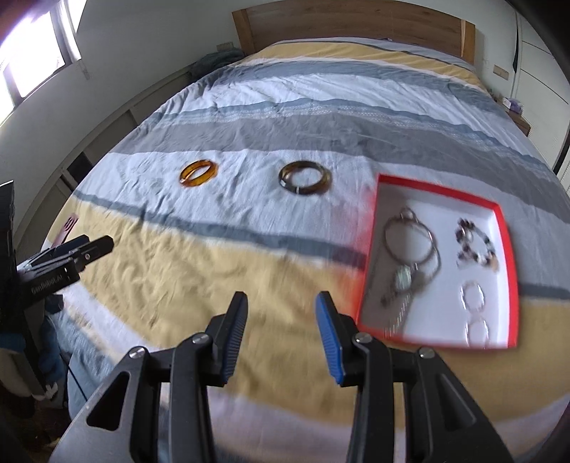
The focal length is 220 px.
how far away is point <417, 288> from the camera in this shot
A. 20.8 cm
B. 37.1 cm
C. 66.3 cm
A
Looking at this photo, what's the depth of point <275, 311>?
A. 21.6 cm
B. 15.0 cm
A
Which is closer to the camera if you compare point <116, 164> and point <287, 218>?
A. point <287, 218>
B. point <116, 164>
A
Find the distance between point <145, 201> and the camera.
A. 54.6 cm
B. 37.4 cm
B
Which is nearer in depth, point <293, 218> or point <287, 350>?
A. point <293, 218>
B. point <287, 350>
B
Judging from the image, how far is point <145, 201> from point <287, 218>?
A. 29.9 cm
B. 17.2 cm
A
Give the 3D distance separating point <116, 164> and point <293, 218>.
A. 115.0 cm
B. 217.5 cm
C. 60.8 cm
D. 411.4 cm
C
